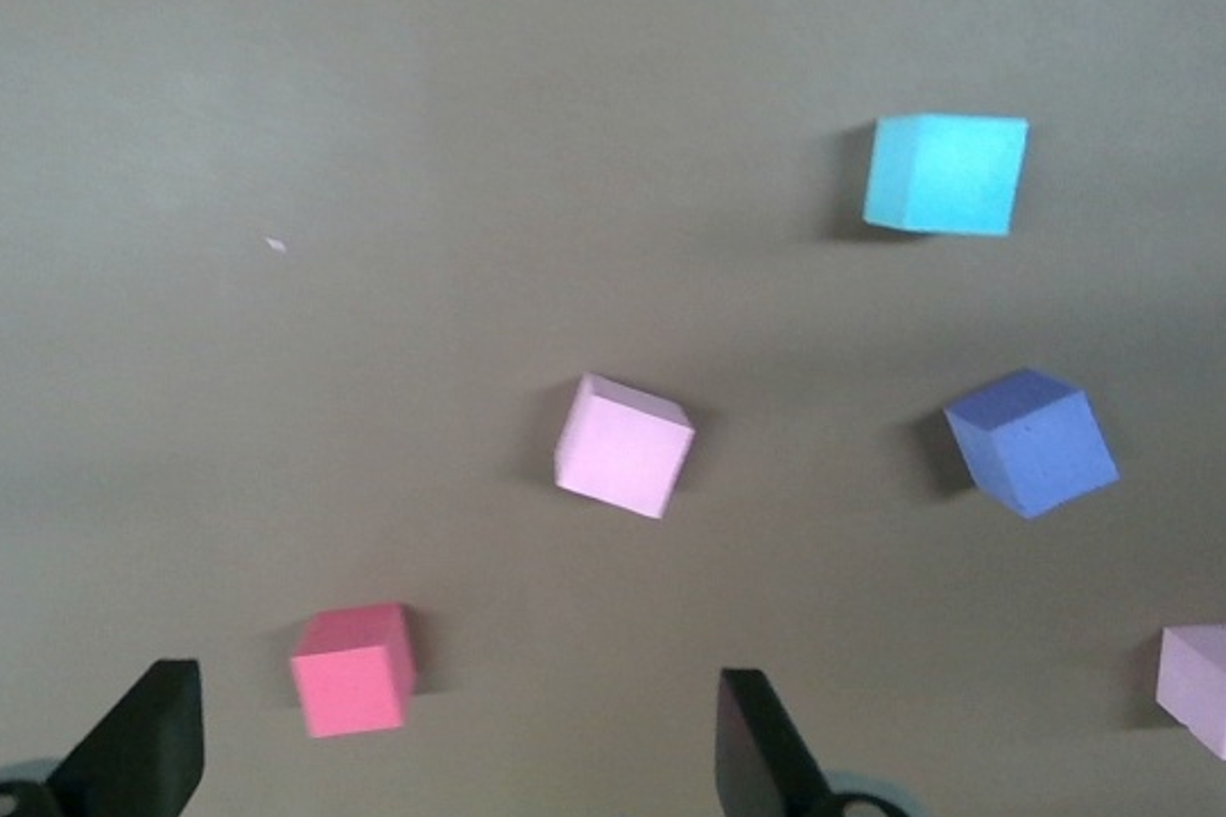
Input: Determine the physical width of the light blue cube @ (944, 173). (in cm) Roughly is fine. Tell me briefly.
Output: The light blue cube @ (944, 173): about 8 cm.
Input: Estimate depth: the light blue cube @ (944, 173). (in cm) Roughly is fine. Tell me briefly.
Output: 47 cm or so.
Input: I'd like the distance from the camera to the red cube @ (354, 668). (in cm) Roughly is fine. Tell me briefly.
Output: Roughly 56 cm.
